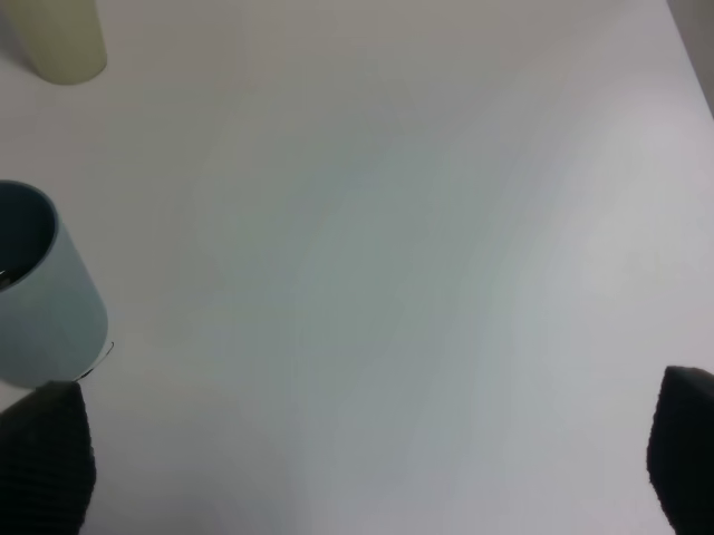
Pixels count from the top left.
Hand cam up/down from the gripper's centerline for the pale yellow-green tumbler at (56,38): up
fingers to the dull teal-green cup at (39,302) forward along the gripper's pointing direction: 132 millimetres
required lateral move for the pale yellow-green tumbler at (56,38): left
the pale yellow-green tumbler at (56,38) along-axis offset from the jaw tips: 332 millimetres
